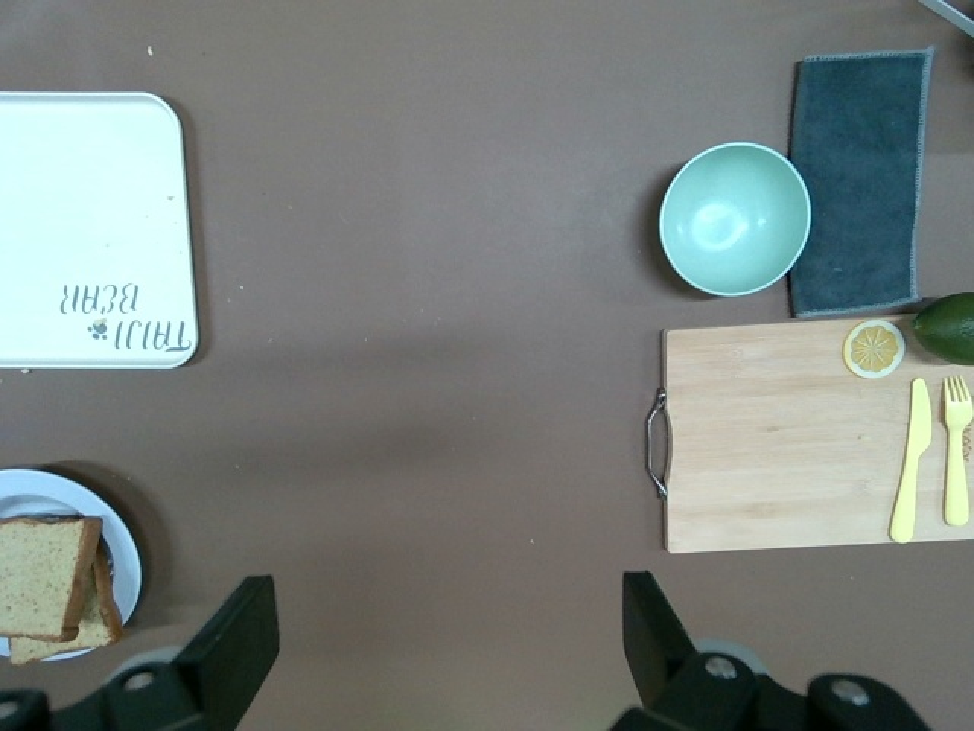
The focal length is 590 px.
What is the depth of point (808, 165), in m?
0.552
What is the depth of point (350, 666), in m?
0.660
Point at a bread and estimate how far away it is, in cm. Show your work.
Location: (46, 556)
Edges: (50, 523), (50, 640)
Apparent size = 640 - 523 = 117 px
Actual size: about 11.1 cm
Depth = focal length * actual size / apparent size = 590 * 11.1 / 117 = 56.0 cm
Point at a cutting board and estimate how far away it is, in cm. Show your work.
Location: (786, 442)
Edges: (670, 436), (945, 432)
Apparent size = sqrt((945 - 670)^2 + (436 - 432)^2) = 275 px
Actual size: about 27.5 cm
Depth = focal length * actual size / apparent size = 590 * 27.5 / 275 = 59.0 cm
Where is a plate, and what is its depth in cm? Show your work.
Location: (96, 255)
Edges: (98, 93), (98, 367)
Apparent size = 367 - 93 = 274 px
Actual size: about 27.0 cm
Depth = focal length * actual size / apparent size = 590 * 27.0 / 274 = 58.1 cm
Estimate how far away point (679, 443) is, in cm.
59.5
